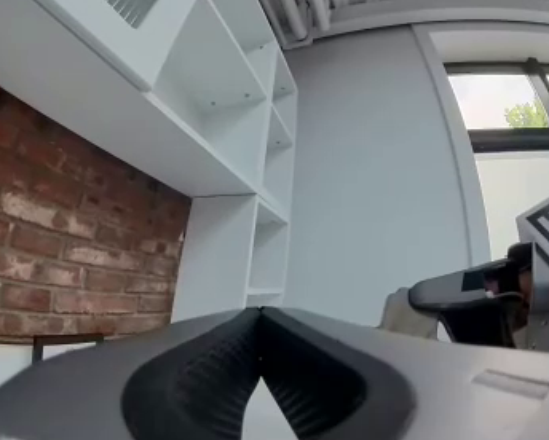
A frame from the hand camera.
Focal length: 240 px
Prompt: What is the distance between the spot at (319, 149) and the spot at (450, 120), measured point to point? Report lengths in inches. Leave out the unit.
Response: 29.7

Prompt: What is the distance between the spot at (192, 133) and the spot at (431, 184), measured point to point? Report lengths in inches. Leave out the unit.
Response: 44.3

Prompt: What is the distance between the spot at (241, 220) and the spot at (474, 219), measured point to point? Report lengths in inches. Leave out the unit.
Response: 41.6

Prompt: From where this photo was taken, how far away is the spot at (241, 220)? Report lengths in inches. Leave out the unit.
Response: 25.2

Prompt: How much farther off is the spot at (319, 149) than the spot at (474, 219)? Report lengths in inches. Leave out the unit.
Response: 14.1

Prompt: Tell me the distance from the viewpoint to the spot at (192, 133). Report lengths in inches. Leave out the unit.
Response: 15.4

